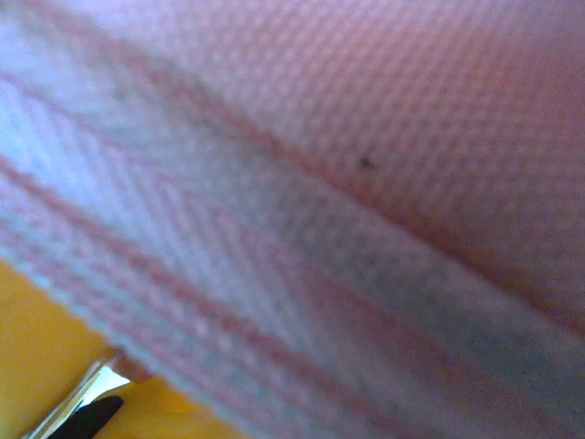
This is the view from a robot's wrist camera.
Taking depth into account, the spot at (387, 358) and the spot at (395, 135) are 1.2 inches apart.
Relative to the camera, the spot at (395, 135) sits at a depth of 1.9 inches.
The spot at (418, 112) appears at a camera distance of 1.9 inches.
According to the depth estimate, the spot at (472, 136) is 1.9 inches from the camera.
